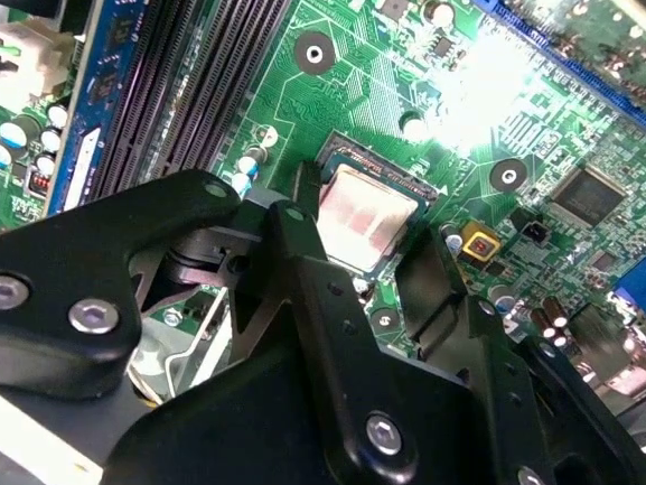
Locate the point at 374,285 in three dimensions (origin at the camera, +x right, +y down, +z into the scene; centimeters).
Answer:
(2.0, 1.7, 17.2)

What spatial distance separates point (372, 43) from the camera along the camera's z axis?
12.8 centimetres

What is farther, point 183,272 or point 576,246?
point 576,246

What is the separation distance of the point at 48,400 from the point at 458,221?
132mm

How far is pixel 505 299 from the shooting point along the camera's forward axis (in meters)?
0.17

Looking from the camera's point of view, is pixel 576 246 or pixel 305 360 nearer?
pixel 305 360

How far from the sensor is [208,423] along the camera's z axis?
2.45 inches

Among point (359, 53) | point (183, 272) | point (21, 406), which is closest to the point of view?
point (21, 406)

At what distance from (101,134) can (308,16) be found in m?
0.07

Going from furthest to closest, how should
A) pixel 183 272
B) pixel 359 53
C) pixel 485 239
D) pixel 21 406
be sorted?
pixel 485 239 > pixel 359 53 > pixel 183 272 > pixel 21 406

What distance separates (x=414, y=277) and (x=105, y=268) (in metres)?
0.10

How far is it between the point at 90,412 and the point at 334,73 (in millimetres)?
108

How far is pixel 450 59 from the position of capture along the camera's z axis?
0.425 feet

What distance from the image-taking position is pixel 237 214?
0.11 m

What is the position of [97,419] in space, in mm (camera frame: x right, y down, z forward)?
(-33, 26, 64)

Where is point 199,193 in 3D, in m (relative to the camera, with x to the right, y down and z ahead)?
(-0.029, -0.011, 0.104)

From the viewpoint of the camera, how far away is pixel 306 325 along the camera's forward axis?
8.1 cm

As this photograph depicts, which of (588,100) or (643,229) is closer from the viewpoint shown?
(588,100)

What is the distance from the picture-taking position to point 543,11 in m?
0.09

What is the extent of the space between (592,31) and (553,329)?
124mm

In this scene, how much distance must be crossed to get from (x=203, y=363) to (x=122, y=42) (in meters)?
0.11

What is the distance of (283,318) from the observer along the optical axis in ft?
0.30

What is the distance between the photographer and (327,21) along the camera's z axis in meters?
0.12
